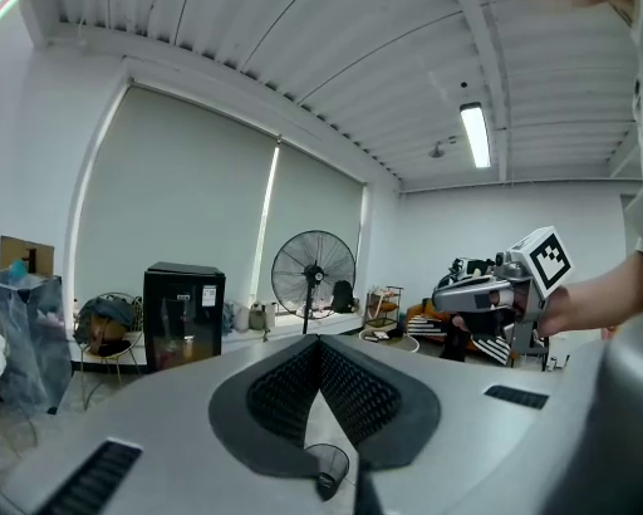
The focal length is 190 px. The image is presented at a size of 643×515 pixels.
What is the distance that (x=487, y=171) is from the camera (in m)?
2.410

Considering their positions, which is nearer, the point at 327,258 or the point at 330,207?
the point at 327,258

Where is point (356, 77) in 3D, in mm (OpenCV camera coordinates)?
(329, -1700, 1343)

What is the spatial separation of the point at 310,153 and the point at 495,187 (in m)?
3.137

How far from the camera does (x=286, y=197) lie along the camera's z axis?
2.197 metres

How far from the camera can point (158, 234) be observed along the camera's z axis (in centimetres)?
136.6

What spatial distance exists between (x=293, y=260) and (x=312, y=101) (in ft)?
5.923

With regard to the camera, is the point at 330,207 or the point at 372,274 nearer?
the point at 330,207

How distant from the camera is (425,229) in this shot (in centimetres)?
330.9

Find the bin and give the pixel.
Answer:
[328,469]

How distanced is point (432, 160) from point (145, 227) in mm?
3757

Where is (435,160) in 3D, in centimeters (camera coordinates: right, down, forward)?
(181.7, -152.7, 253.3)

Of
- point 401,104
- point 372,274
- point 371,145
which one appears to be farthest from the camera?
point 372,274

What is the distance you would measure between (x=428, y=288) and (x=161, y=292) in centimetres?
366.4

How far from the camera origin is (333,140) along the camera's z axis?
2.250m

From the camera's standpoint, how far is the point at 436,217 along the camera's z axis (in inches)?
124.62

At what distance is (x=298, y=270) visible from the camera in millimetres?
1629

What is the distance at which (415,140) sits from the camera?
7.099ft
